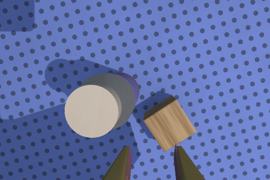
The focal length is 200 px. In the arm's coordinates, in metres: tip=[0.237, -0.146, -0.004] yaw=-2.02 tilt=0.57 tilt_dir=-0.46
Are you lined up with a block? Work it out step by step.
Block: at (168, 123)
Spot straight below the gripper: (151, 121)
Offset right in the picture ≈ 0.016 m
Offset up in the picture ≈ -0.002 m
Picture right, in the arm's axes = (cos(yaw), sin(yaw)) = (cos(-2.02), sin(-2.02)) = (-0.434, -0.901)
Picture up, in the arm's axes = (-sin(yaw), cos(yaw)) = (0.901, -0.434)
Move = offset right × picture right + offset up × picture up = 0.016 × (-0.434, -0.901) + (-0.002) × (0.901, -0.434) = (-0.009, -0.014) m
Target = tip + move = (0.237, -0.146) + (-0.009, -0.014) = (0.228, -0.160) m
Length of the move = √((-0.009)² + (-0.014)²) = 0.017 m
Lined up (within 0.02 m)? 0.017 < 0.02, so yes
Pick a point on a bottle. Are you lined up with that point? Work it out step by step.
Bottle: at (101, 104)
Spot straight below the gripper: (151, 121)
Offset right in the picture ≈ -0.029 m
Offset up in the picture ≈ 0.029 m
Picture right, in the arm's axes = (cos(yaw), sin(yaw)) = (cos(-2.02), sin(-2.02)) = (-0.434, -0.901)
Picture up, in the arm's axes = (-sin(yaw), cos(yaw)) = (0.901, -0.434)
Move = offset right × picture right + offset up × picture up = -0.029 × (-0.434, -0.901) + 0.029 × (0.901, -0.434) = (0.039, 0.014) m
Target = tip + move = (0.237, -0.146) + (0.039, 0.014) = (0.276, -0.132) m
Length of the move = √(0.039² + 0.014²) = 0.041 m
Lined up (within 0.02 m)? 0.041 ≥ 0.02, so no
